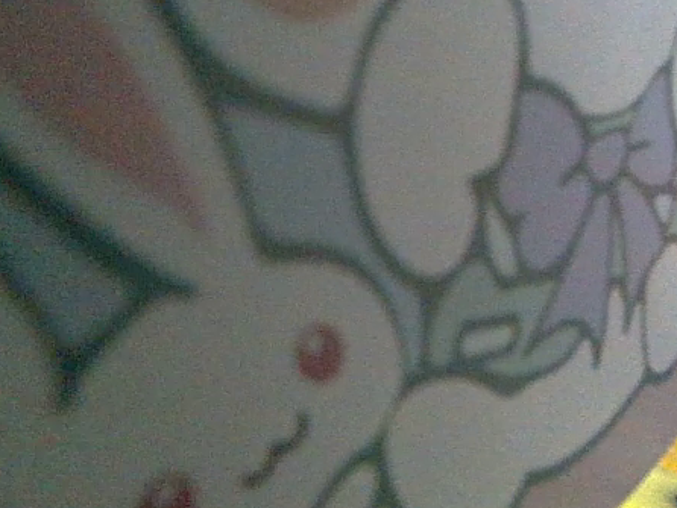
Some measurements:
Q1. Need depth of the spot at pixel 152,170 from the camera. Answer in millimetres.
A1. 41 millimetres

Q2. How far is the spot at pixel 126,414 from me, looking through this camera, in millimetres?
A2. 43 millimetres

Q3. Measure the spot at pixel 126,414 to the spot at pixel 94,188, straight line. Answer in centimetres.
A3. 1.6 centimetres

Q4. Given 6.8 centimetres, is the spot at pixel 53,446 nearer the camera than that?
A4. yes

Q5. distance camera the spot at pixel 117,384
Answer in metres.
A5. 0.043 metres

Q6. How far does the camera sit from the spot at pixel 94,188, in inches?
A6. 1.6 inches

